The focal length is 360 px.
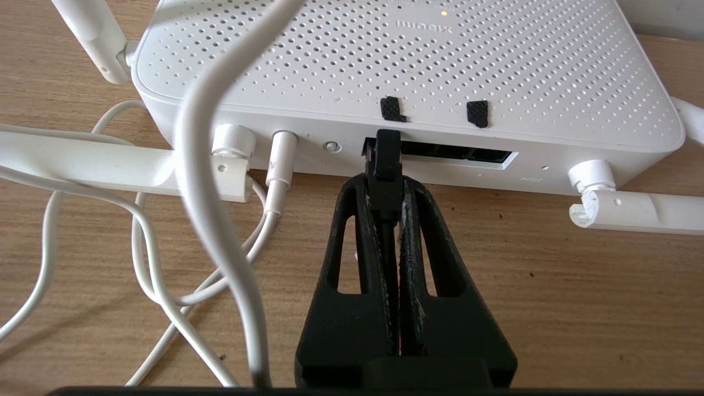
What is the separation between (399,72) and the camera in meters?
0.123

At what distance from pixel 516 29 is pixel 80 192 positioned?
163mm

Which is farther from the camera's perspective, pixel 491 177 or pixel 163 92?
pixel 491 177

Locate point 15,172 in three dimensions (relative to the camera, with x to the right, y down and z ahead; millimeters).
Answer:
(-98, -8, 102)

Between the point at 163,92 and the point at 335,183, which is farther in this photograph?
the point at 335,183

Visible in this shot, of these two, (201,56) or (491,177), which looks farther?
(491,177)

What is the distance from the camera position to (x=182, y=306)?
0.108m

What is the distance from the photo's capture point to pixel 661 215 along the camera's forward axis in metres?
0.124

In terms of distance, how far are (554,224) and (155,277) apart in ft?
0.483

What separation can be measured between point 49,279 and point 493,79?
16.4 cm

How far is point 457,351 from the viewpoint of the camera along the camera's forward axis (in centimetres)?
7.0

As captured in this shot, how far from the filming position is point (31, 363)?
0.106m

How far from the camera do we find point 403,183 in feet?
0.375

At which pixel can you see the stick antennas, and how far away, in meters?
(110,165), 0.109 meters

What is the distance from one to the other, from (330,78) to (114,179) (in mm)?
74

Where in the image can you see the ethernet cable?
[386,159]

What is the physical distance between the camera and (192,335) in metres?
0.108

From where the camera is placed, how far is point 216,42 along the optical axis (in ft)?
0.396

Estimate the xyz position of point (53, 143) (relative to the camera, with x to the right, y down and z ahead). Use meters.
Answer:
(-0.092, -0.018, 0.109)
